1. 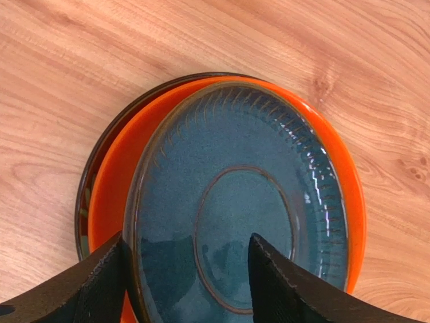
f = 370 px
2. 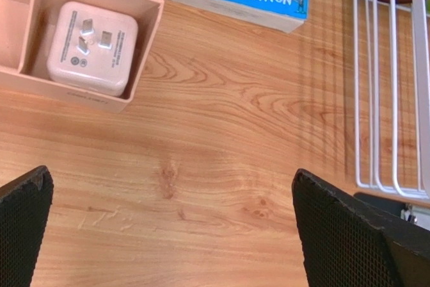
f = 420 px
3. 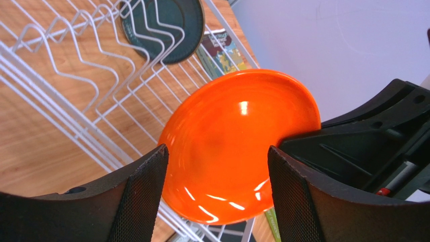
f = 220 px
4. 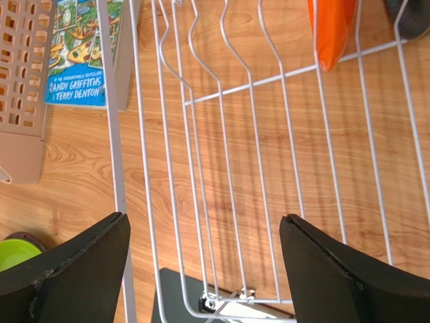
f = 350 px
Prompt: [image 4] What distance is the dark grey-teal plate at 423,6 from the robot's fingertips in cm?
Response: 19.0 cm

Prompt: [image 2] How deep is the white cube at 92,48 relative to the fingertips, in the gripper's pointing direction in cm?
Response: 14.6 cm

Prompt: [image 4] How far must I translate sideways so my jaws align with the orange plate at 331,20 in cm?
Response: right 8.1 cm

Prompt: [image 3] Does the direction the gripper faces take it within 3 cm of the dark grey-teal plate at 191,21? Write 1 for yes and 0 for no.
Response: 0

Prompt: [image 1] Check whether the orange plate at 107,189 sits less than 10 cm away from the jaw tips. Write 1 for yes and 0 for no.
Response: 1

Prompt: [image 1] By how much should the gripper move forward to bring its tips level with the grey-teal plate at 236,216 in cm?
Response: 2.4 cm

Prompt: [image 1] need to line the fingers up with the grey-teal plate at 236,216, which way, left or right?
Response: right

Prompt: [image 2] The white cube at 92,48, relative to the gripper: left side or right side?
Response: left

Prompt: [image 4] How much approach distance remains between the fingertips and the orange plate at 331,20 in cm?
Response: 13.2 cm

